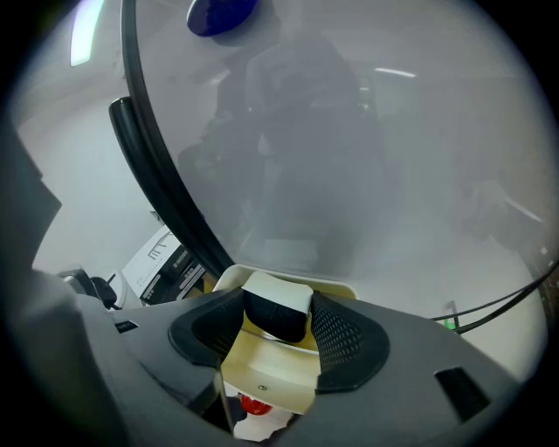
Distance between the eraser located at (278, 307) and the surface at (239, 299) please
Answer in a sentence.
distance from the eraser located at (278, 307) to the surface at (239, 299) is roughly 0.032 metres
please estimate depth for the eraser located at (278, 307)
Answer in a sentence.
The eraser located at (278, 307) is at a depth of 0.093 metres.
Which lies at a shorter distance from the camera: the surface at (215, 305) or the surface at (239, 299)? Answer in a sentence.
Measured from the camera, the closer of the surface at (215, 305) and the surface at (239, 299) is the surface at (215, 305).
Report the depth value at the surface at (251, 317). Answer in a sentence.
The picture puts the surface at (251, 317) at a depth of 0.100 metres.
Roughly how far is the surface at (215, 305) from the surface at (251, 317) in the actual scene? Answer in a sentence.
The distance from the surface at (215, 305) to the surface at (251, 317) is 0.044 metres.
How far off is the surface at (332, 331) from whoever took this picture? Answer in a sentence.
From the lens, the surface at (332, 331) is about 0.069 metres away.
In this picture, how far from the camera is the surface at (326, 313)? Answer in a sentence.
The distance from the camera to the surface at (326, 313) is 0.077 metres.
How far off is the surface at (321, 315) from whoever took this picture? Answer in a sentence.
The z-distance from the camera to the surface at (321, 315) is 0.082 metres.
